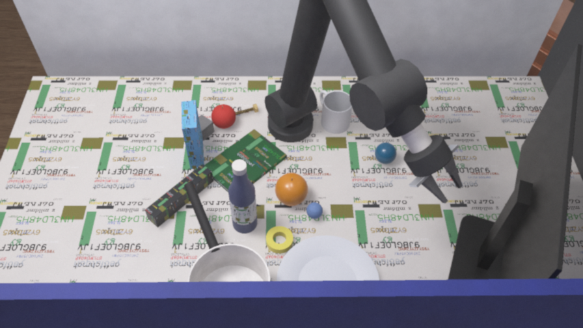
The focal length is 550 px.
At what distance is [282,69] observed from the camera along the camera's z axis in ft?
5.74

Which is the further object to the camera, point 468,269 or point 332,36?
point 332,36

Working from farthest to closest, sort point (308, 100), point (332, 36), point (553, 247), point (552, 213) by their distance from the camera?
point (332, 36), point (308, 100), point (552, 213), point (553, 247)

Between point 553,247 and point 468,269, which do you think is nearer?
point 553,247

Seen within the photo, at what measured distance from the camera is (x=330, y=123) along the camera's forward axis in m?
1.48

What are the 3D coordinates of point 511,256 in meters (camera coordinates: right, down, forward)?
(0.428, 0.180, 1.075)

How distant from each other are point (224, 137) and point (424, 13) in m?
0.68

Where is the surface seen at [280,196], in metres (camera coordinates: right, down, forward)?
(-0.027, 0.077, 1.324)

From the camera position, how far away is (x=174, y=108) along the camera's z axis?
61.30 inches

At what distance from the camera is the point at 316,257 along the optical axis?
1.27 metres

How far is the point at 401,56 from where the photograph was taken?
171.5 centimetres

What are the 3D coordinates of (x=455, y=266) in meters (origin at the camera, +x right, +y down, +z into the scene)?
(0.374, 0.234, 1.260)

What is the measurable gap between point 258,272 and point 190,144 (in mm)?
357

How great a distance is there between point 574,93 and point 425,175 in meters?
0.30

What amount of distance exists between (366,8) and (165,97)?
0.78m

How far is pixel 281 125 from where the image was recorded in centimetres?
144.2

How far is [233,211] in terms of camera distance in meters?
1.25

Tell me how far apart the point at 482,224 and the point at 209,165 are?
69.2 centimetres

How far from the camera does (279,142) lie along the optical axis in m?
1.49

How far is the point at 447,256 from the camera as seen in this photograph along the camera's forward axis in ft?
4.22

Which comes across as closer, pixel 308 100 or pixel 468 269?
pixel 468 269

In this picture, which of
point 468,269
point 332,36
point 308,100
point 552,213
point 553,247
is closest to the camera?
point 553,247

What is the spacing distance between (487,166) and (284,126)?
21.40 inches
